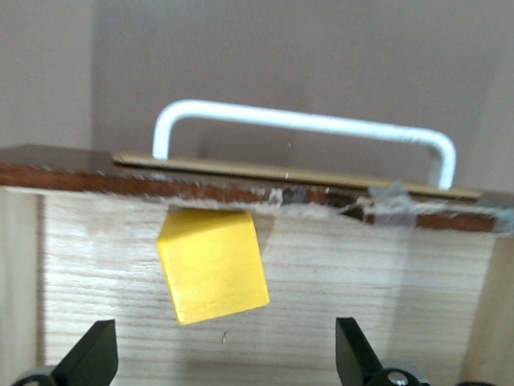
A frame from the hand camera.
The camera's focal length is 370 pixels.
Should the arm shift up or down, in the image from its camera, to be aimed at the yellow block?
Up
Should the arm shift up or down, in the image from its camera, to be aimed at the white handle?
Up
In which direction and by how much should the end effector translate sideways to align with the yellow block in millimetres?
7 mm to the left
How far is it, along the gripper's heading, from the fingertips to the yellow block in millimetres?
23 mm
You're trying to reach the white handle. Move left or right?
Right
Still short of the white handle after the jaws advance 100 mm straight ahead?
No
